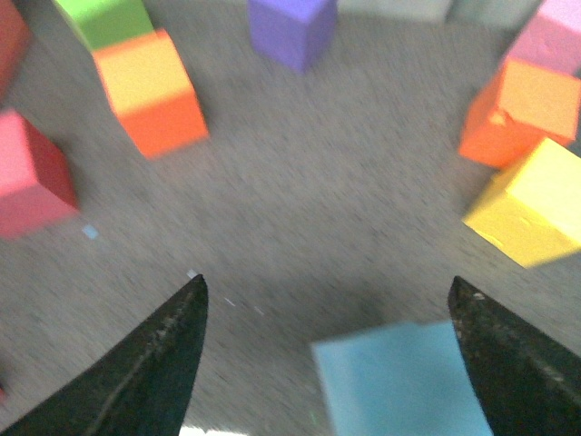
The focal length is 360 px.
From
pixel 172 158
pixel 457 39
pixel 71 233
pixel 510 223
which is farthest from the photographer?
pixel 457 39

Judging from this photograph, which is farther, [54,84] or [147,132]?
[54,84]

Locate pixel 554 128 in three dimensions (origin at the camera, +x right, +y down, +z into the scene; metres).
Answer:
(0.200, -0.072, 0.272)

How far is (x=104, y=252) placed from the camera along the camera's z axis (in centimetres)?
28.3

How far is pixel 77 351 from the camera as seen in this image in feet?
0.844

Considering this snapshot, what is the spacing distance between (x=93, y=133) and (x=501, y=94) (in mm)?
342

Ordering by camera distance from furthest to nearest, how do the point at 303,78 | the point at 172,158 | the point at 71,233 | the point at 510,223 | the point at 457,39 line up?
the point at 457,39 → the point at 303,78 → the point at 172,158 → the point at 71,233 → the point at 510,223

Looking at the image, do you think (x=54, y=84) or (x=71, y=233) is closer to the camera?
(x=71, y=233)

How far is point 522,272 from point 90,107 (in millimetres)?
400

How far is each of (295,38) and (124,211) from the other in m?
0.208

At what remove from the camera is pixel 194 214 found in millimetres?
299

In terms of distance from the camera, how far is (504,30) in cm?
38.3

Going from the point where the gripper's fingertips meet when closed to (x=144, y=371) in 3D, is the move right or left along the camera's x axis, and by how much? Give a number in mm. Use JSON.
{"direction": "left", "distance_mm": 37}

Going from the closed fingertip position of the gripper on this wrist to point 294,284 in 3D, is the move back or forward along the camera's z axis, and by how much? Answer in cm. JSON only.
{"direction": "forward", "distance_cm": 18.2}

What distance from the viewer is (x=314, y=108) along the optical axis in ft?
1.127

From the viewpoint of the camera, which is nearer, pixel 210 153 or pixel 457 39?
pixel 210 153

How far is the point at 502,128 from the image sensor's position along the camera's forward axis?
281 millimetres

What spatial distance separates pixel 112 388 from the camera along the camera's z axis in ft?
0.201

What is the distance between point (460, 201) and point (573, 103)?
0.110 m

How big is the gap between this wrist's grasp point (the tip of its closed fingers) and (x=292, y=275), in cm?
18.6

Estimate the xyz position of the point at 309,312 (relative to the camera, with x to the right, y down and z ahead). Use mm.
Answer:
(15, 68, 277)

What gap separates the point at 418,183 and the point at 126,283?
25.7 cm

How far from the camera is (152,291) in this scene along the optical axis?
276 mm

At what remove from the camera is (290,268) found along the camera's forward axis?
28.8cm

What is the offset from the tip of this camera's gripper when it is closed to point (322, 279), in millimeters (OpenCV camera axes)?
(16, 26, 184)

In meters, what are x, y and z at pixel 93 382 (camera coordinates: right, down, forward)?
(-0.034, 0.028, 0.062)

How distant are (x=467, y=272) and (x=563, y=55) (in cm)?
19.9
